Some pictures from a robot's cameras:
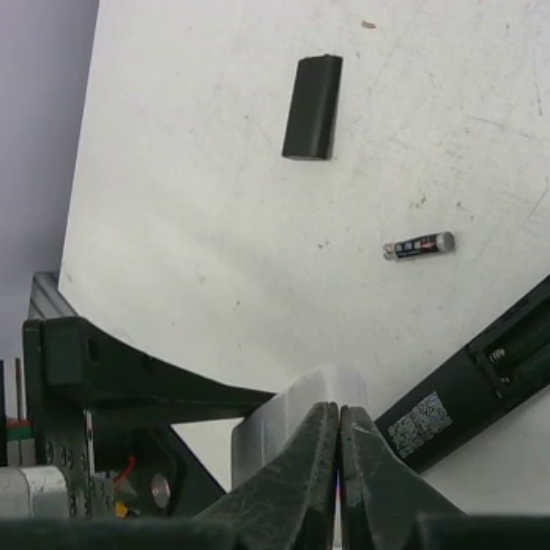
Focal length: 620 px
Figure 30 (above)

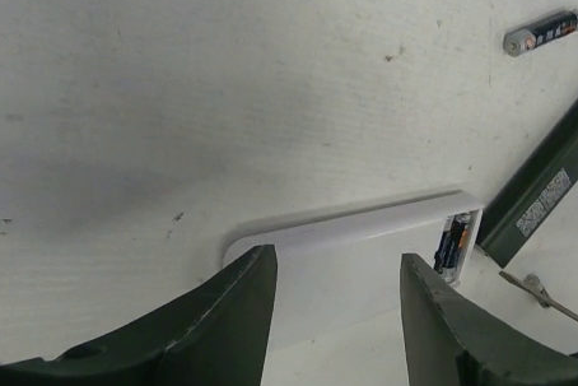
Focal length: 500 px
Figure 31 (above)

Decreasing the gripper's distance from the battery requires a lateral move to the right.
